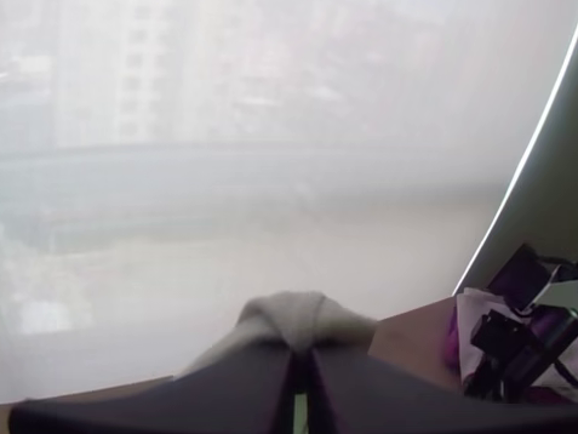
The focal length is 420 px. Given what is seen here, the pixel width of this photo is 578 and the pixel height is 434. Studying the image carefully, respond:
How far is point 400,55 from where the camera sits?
2.276 ft

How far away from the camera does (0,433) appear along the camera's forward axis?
1.255ft

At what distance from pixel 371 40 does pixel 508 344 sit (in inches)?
20.34

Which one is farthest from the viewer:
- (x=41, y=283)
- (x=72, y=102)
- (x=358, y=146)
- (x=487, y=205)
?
(x=487, y=205)

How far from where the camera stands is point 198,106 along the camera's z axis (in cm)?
60.0

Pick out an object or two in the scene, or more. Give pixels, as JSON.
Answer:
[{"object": "t-shirt", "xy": [298, 318]}]

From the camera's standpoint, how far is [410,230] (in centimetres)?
97.8

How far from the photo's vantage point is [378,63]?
0.687m

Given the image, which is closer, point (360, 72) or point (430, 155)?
point (360, 72)

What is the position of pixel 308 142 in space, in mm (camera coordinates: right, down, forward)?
(33, -130, 722)

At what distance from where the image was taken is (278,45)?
0.597 meters

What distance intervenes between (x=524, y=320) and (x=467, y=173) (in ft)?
1.940

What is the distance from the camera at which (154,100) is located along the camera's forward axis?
564mm

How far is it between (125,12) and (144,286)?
47.7 cm

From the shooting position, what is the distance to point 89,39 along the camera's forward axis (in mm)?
466

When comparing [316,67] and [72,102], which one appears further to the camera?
[316,67]

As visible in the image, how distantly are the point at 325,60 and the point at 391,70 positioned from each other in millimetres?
143

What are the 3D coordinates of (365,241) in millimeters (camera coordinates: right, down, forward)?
(172, 55, 931)
